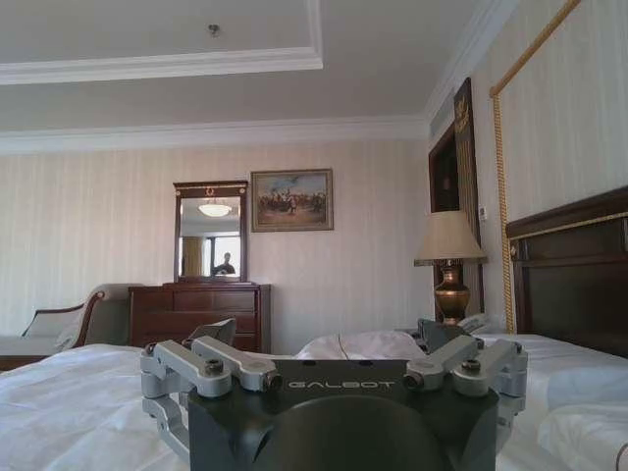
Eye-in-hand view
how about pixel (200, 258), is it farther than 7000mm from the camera No.
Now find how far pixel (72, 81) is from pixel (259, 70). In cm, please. Around 145.8cm.
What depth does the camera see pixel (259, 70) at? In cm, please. Around 284.7cm.
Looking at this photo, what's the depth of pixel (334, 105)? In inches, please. Around 135.9in.
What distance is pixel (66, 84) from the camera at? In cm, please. Around 296.2cm.
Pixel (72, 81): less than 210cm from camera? No.
